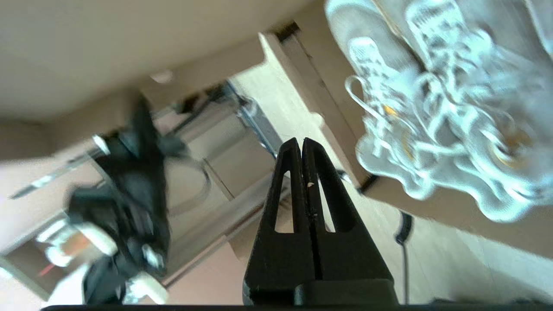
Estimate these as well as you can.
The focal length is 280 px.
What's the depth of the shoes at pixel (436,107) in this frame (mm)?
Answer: It's roughly 256mm from the lens.
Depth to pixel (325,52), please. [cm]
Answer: Close to 41.4cm.
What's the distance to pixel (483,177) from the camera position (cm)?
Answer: Somewhere near 26.2cm.
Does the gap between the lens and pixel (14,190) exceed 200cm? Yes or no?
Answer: no
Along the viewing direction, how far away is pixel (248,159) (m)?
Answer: Roughly 1.335m from the viewpoint.
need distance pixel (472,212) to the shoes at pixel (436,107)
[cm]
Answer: 13.3cm or so.
